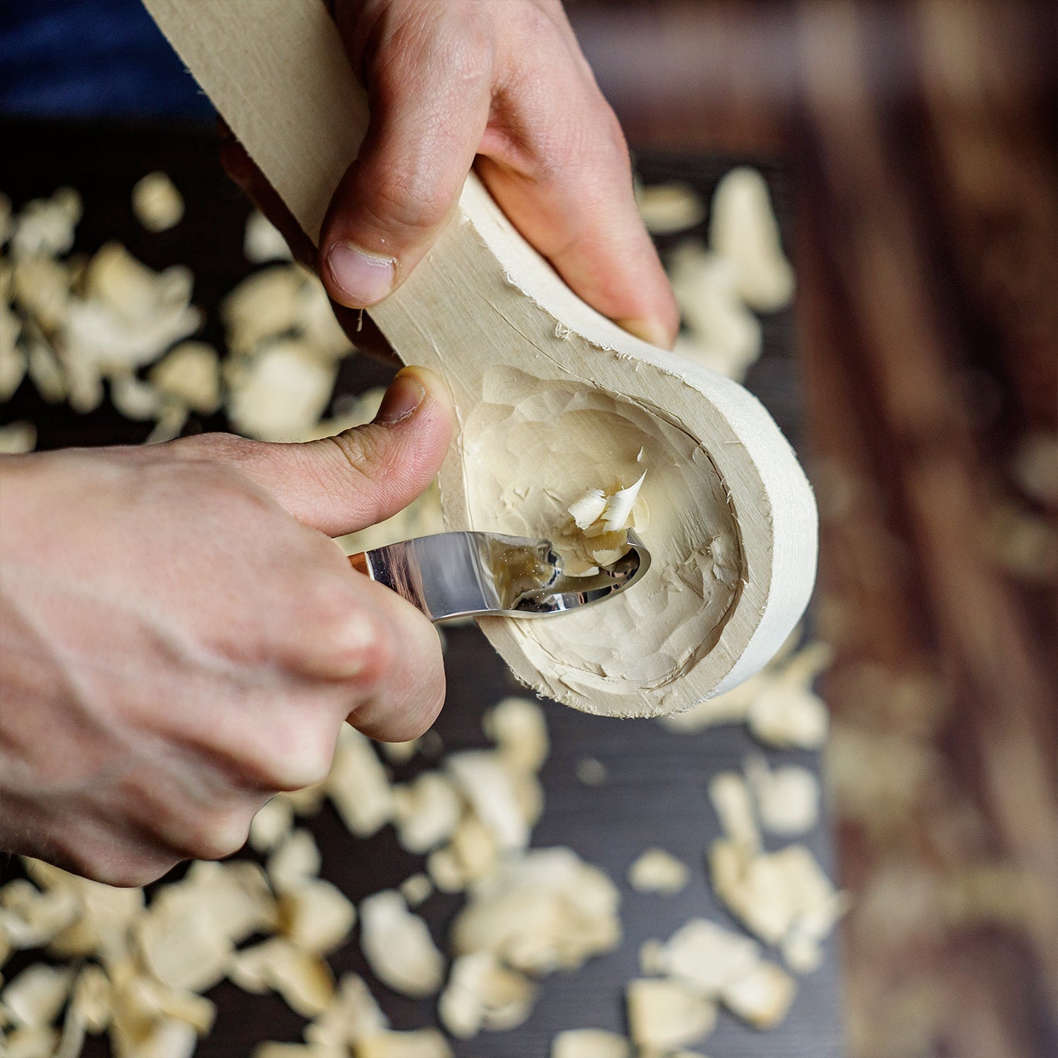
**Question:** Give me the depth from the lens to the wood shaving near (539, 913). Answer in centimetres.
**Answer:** 41.2 cm.

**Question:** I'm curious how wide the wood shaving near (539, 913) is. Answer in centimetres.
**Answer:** 3.5 cm.

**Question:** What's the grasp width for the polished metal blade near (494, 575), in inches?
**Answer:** 0.6 in.

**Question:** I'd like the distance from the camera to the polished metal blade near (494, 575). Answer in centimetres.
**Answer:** 27.9 cm.

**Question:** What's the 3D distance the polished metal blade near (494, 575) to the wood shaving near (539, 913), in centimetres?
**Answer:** 16.6 cm.

